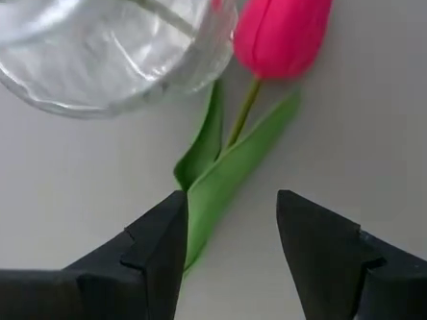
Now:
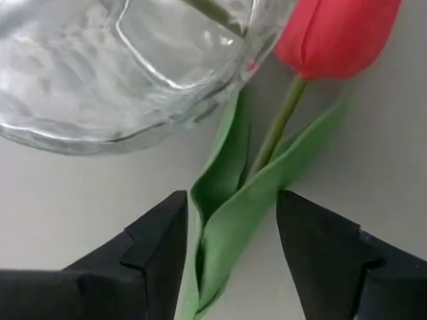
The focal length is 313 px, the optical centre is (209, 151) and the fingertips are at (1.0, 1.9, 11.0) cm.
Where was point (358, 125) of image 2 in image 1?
[308, 118]
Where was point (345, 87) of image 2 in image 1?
[293, 87]
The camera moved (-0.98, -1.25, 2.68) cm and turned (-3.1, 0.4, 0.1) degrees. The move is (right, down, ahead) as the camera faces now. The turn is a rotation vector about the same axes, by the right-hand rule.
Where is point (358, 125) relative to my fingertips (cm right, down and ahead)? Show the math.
In image 1: (308, 118)
Lens distortion: small
With the camera's turn undone = (308, 118) rotated by (3.1, -0.4, -0.1) degrees = (306, 101)
Disparity in x = 306 - 358 = -52 px
Pixels from centre = 306 - 209 = 97 px
Depth = (focal length · move right - pixels from centre · move ahead) / disparity = (313 · (-0.98) - 97 · 2.68) / (-52) = (-306.74 - 259.96) / (-52) = -566.7 / (-52) = 10.9 cm
Right of the camera = (x - centre x) · depth / focal length = (358 - 209) · 10.9 / 313 = 5.2 cm
Down from the camera = (y - centre y) · depth / focal length = (125 - 151) · 10.9 / 313 = -0.9 cm
From the fingertips = (right, down, depth) - fingertips = (5.2, -0.9, 10.9) - (1.0, 1.9, 11.0) = (4.2, -2.8, -0.1) cm
Between the fingers? no
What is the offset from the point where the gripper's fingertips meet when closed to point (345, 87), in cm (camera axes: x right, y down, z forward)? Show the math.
In image 1: (293, 87)
Lens distortion: small
With the camera's turn undone = (293, 87) rotated by (3.1, -0.4, -0.1) degrees = (292, 69)
Disparity in x = 292 - 345 = -53 px
Pixels from centre = 292 - 209 = 83 px
Depth = (focal length · move right - pixels from centre · move ahead) / disparity = (313 · (-0.98) - 83 · 2.68) / (-53) = (-306.74 - 222.44) / (-53) = -529.18 / (-53) = 10.0 cm
Right of the camera = (x - centre x) · depth / focal length = (345 - 209) · 10.0 / 313 = 4.3 cm
Down from the camera = (y - centre y) · depth / focal length = (87 - 151) · 10.0 / 313 = -2.0 cm
From the fingertips = (right, down, depth) - fingertips = (4.3, -2.0, 10.0) - (1.0, 1.9, 11.0) = (3.3, -3.9, -1.0) cm
Between the fingers? no
